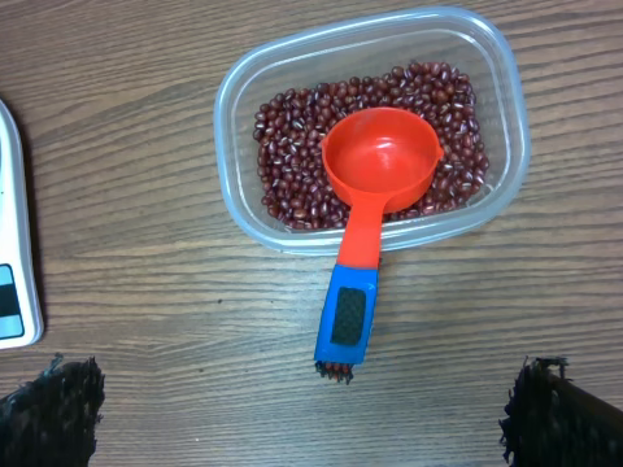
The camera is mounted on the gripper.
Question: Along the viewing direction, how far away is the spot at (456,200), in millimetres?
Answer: ~242 mm.

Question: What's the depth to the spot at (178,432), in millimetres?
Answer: ~301 mm.

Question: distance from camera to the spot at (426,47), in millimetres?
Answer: ~234 mm.

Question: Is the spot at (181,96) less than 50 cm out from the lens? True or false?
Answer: True.

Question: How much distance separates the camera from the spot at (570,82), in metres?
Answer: ~0.269 m.

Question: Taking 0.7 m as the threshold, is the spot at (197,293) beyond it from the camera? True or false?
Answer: False.

